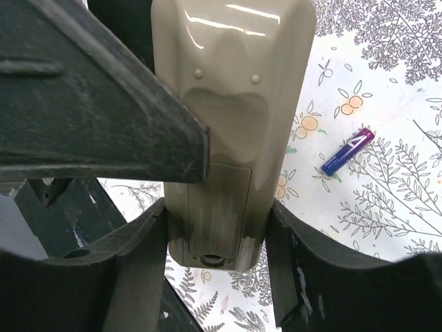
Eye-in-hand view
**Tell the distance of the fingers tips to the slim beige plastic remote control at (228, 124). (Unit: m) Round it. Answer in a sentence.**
Measured at the fingertips, my distance to the slim beige plastic remote control at (228, 124) is 0.07 m.

